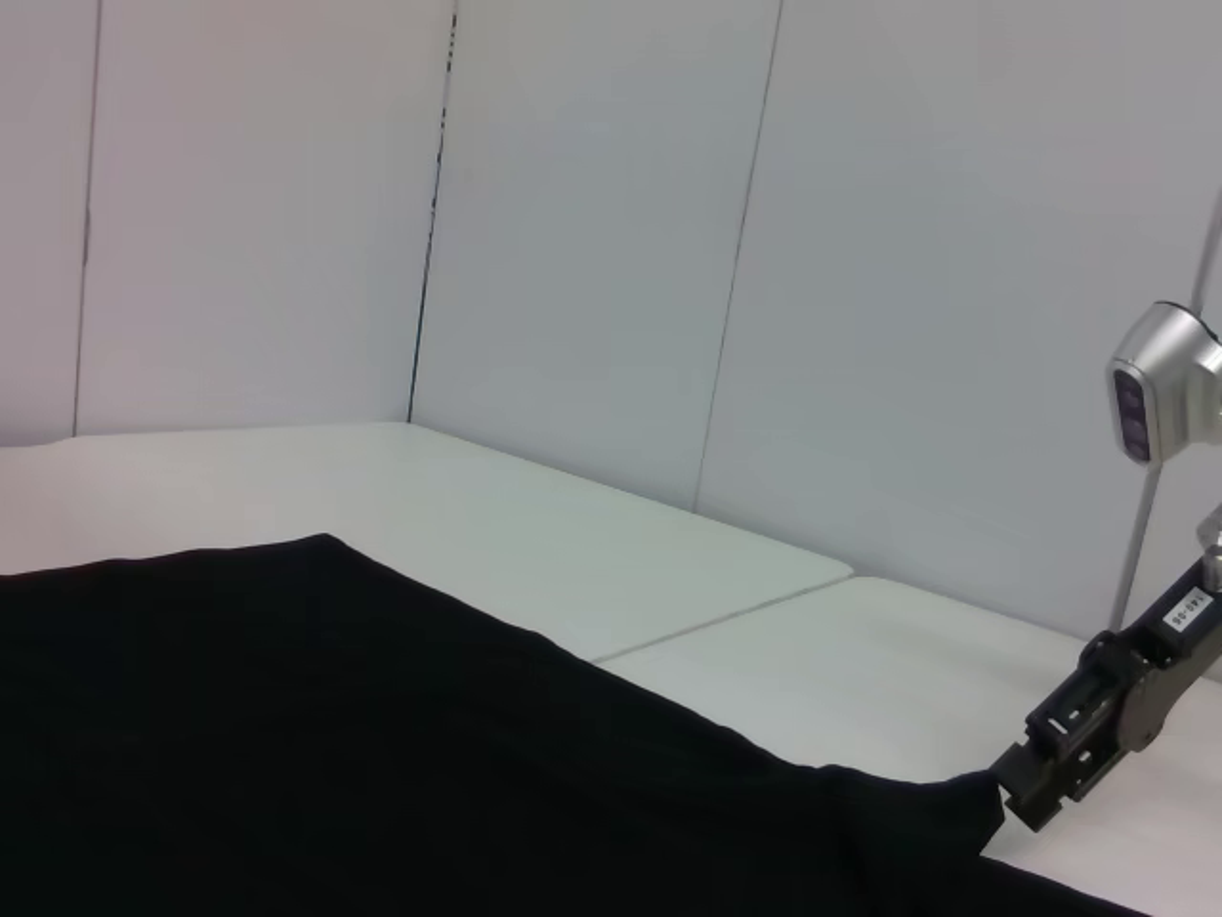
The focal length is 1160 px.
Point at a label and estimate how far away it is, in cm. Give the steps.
Pixel: (1194, 602)
Endpoints: (1170, 627), (1204, 593)
Span in pixels = √((1204 - 1170)² + (627 - 593)²) = 48 px
Actual span ≈ 2.2 cm
Distance = focal length · actual span / span in pixels = 1160 · 2.2 / 48 = 53.2 cm
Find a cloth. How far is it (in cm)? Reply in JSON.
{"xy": [256, 730], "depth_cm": 52.8}
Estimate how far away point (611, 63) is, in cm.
110.1
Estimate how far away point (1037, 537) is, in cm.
91.5
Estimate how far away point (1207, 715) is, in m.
0.772
